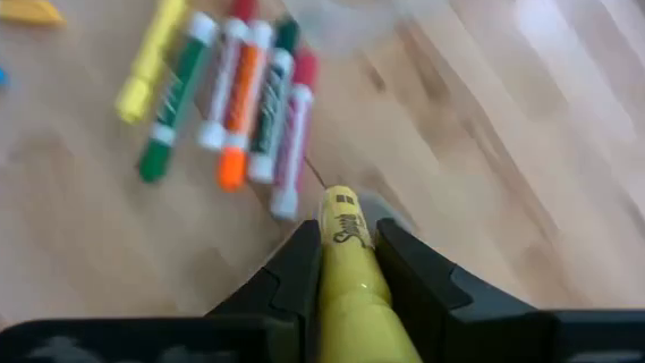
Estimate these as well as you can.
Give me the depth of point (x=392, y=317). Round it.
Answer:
7 centimeters
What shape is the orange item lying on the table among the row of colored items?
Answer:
Long, thin cylinder
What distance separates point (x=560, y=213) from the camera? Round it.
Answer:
31 centimeters
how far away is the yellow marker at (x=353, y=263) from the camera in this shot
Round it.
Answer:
9 centimeters
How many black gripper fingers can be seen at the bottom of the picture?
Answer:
There are two black gripper fingers.
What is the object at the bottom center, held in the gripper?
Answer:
It is a yellow marker.
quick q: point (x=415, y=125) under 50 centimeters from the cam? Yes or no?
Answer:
yes
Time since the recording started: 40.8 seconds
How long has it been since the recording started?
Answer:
40.8 seconds
